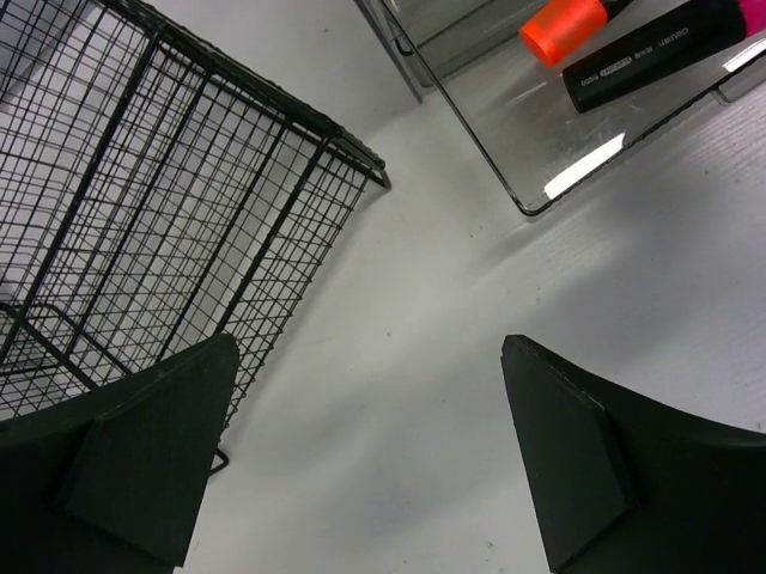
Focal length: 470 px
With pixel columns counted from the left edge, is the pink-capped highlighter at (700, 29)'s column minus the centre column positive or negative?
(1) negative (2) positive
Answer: (2) positive
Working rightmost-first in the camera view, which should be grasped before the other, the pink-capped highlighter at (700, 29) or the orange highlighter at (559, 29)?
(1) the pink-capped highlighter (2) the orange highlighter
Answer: (1) the pink-capped highlighter
